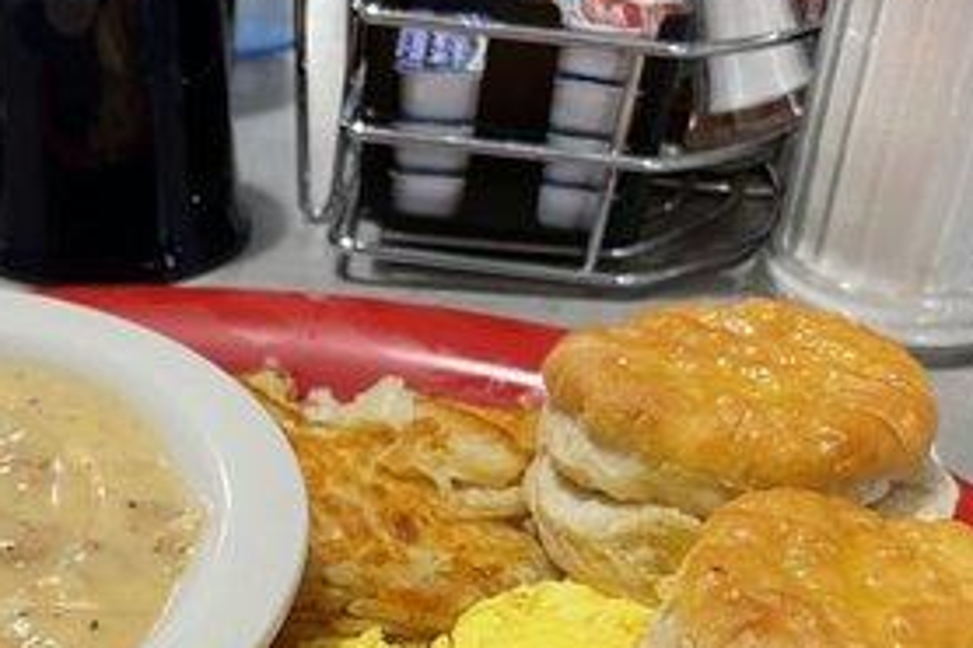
What depth would a depth sensor at the camera report for the hash brown at x=404, y=506? Tell me briefly.
0.464 m.
